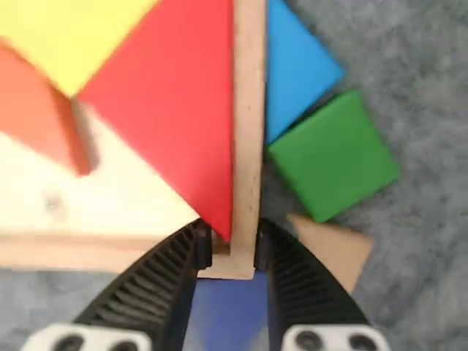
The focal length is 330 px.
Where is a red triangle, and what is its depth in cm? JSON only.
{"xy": [169, 110], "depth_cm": 11.5}
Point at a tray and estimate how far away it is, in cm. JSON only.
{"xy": [247, 110], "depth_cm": 11.5}
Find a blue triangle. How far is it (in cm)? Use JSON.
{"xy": [295, 66], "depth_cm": 11.1}
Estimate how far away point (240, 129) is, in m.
0.117
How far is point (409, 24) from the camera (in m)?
0.114
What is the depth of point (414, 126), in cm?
12.3
